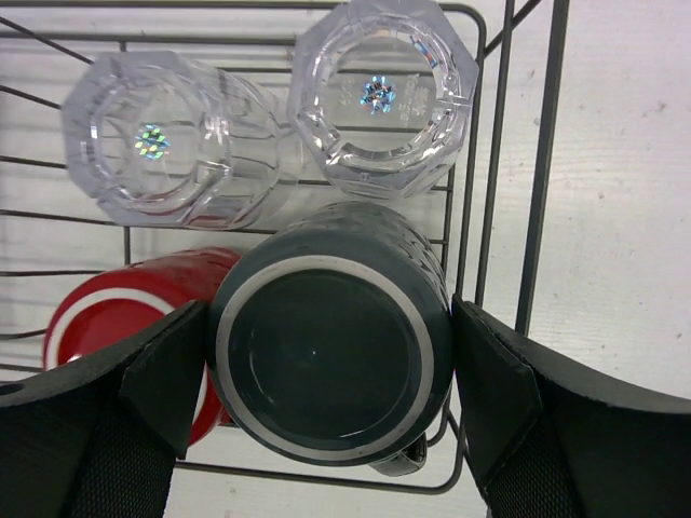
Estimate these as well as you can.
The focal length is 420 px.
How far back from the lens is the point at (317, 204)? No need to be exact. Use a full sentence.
The point at (317, 204) has a depth from the camera of 0.26 m.
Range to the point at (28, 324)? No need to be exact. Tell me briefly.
The depth of the point at (28, 324) is 0.29 m.
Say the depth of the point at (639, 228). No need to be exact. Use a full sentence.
Seen from the camera, the point at (639, 228) lies at a depth of 0.24 m.
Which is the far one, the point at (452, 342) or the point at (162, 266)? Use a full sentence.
Looking at the point at (452, 342) and the point at (162, 266), the one further back is the point at (162, 266).
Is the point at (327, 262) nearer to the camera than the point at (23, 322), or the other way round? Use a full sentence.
Between the point at (23, 322) and the point at (327, 262), the lens is nearest to the point at (327, 262).
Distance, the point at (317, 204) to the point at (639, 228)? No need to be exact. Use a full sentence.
The distance of the point at (317, 204) from the point at (639, 228) is about 0.19 m.
